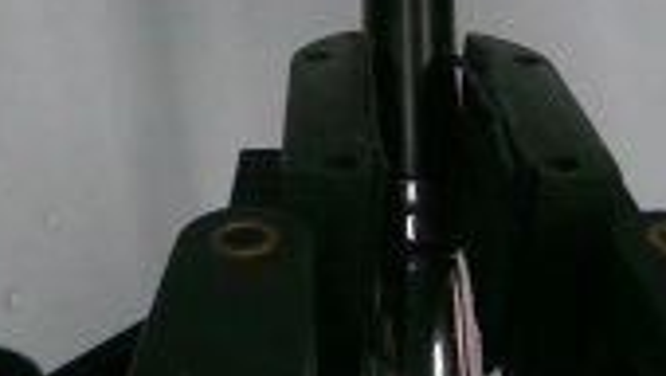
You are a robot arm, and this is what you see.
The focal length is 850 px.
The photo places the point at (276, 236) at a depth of 0.07 metres.
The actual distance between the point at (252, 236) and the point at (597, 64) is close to 0.13 metres.
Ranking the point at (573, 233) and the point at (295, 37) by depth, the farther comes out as the point at (295, 37).
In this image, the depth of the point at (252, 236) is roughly 0.07 metres.
